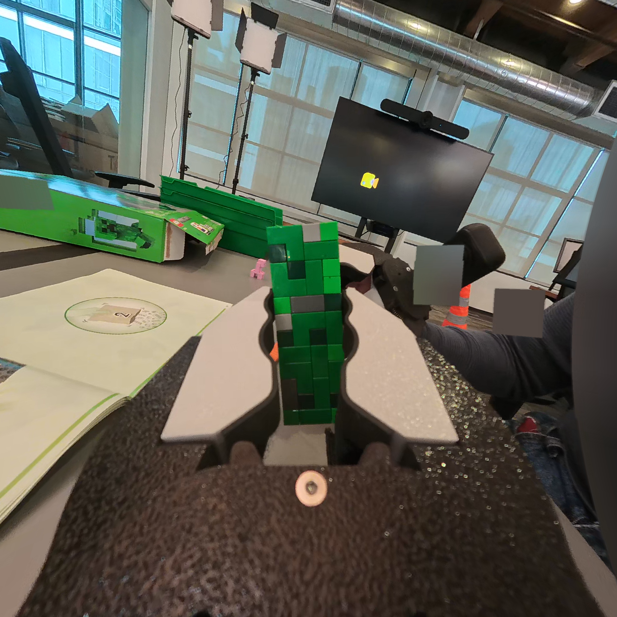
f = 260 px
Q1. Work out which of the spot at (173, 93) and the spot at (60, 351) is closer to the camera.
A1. the spot at (60, 351)

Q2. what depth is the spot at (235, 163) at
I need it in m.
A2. 4.0 m

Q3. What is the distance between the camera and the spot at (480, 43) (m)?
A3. 2.8 m

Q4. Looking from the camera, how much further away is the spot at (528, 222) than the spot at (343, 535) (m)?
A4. 4.1 m

